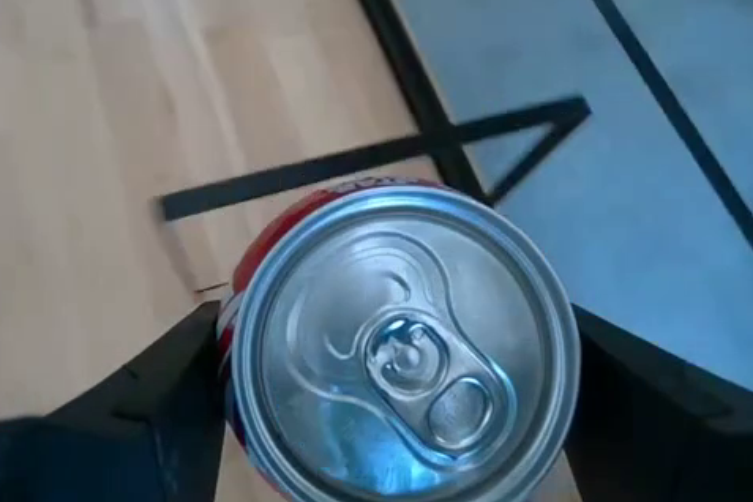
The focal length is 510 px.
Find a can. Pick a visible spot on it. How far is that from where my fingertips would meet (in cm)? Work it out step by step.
Where the fingertips would meet: pixel (380, 335), depth: about 10.9 cm
Can: pixel (398, 333), depth: about 8.3 cm
Forward = object depth - fingertip depth = 8.3 - 10.9 = -2.6 cm
Right of the fingertips: about 0.0 cm
Down from the fingertips: about -0.5 cm
Distance = sqrt(forward^2 + right^2 + down^2) = sqrt((-2.6)^2 + 0.0^2 + (-0.5)^2) = 2.6 cm
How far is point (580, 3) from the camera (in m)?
1.654
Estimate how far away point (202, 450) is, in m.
0.069
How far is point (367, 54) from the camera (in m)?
0.457
